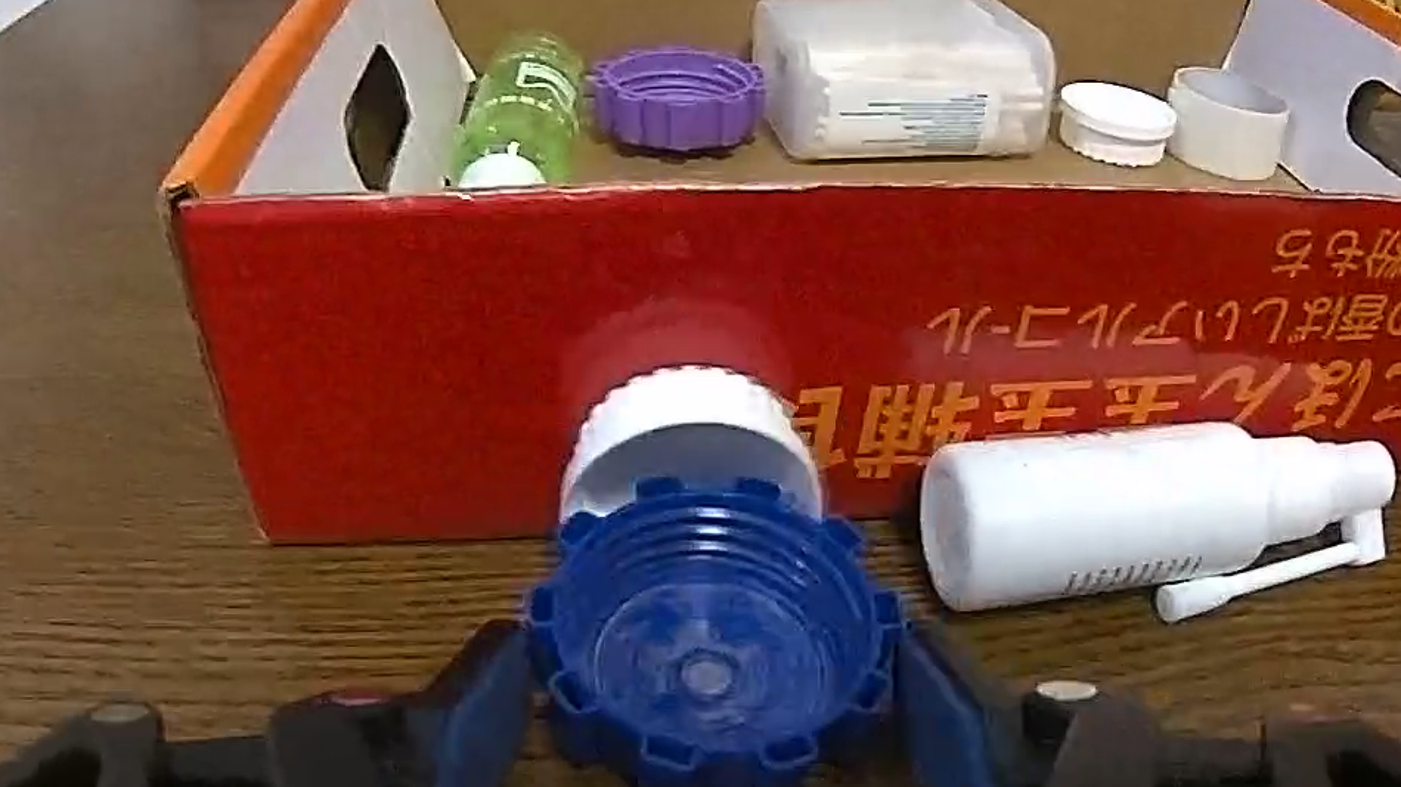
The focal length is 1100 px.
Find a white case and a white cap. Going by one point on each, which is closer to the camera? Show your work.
White case: pixel (899, 77), depth ≈ 31.9 cm
White cap: pixel (681, 425), depth ≈ 16.4 cm
Compare the depths: 16.4 < 31.9
Closer: white cap
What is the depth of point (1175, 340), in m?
0.184
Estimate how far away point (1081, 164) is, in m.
0.348
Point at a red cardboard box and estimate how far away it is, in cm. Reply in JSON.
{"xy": [1020, 337], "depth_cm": 18.0}
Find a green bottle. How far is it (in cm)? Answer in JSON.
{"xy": [518, 101], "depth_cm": 28.7}
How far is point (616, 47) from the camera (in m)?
0.367
